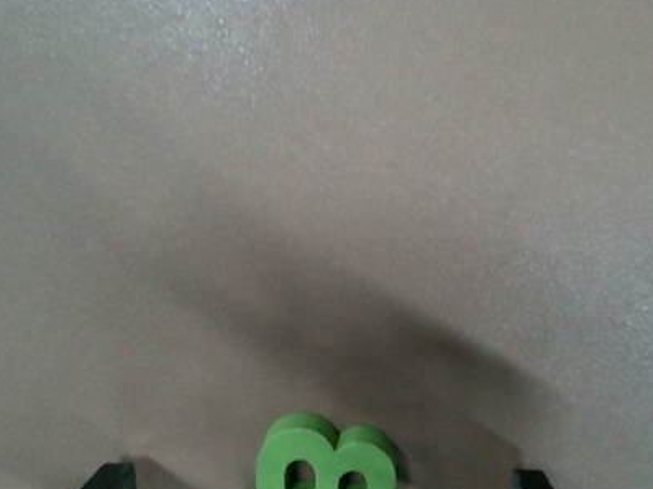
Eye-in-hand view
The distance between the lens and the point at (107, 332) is 147 millimeters.
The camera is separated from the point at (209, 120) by 138 millimeters.
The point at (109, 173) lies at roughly 141 millimeters from the camera.
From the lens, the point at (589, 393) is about 141 millimeters away.
